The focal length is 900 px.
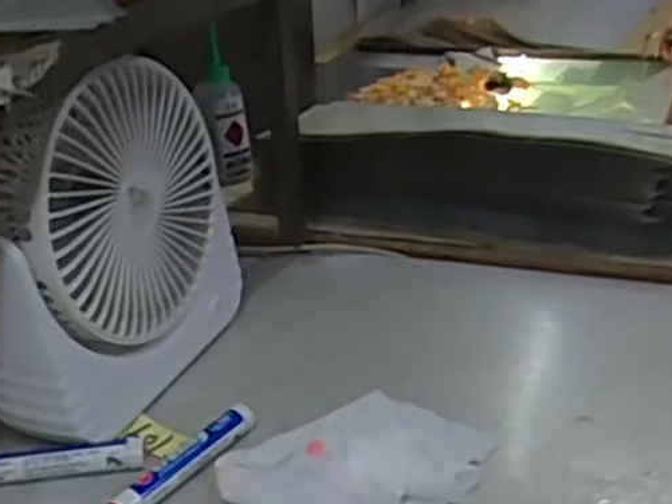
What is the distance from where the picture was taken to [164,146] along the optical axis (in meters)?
0.552

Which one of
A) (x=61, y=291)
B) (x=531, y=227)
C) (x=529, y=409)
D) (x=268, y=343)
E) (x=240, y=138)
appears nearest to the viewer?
(x=61, y=291)

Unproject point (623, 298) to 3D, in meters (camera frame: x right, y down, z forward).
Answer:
(0.213, 0.034, 0.661)

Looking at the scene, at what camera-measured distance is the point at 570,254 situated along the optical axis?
734mm

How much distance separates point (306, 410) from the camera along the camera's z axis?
0.551 metres

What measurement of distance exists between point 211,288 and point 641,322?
0.301m

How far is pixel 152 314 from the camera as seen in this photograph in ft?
1.797

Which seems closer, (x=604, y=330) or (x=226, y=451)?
(x=226, y=451)

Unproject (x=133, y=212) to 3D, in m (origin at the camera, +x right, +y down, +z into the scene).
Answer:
(-0.118, -0.023, 0.529)

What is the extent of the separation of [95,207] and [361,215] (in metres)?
0.351

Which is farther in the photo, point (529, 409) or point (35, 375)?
point (529, 409)

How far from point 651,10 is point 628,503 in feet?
6.231

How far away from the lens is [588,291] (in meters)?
0.677

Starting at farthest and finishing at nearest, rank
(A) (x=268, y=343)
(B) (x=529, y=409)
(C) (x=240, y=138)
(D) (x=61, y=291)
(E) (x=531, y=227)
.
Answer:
(C) (x=240, y=138)
(E) (x=531, y=227)
(A) (x=268, y=343)
(B) (x=529, y=409)
(D) (x=61, y=291)

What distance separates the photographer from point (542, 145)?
729 millimetres

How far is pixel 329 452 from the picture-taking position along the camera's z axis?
472mm

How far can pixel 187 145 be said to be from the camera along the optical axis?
0.577 metres

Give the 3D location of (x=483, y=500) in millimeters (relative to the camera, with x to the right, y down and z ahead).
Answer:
(76, 128, 461)

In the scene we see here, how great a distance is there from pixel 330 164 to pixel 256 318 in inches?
8.52

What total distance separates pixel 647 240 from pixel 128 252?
418 millimetres

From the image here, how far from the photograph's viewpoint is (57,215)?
46.7cm

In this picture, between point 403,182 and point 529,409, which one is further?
point 403,182

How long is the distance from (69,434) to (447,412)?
0.217 meters
